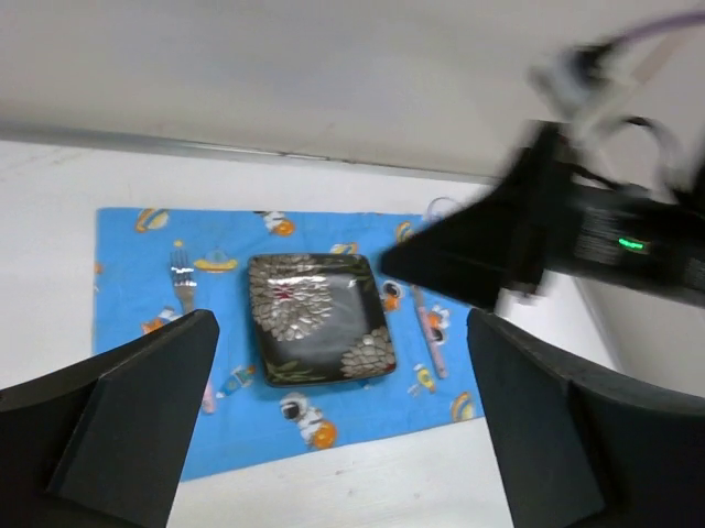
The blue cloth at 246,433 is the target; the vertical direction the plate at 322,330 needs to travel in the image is down.
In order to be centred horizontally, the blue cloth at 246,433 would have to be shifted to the right.
